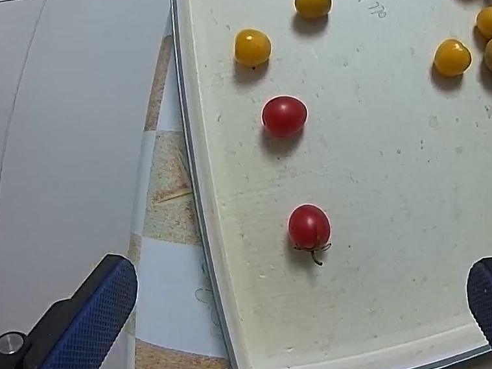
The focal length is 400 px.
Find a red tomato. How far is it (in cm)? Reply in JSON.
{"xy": [283, 114], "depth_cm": 21.1}
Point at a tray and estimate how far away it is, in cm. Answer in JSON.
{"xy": [417, 164], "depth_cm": 22.3}
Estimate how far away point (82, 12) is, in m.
0.916
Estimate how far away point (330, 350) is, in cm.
20.6
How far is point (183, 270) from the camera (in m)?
0.219
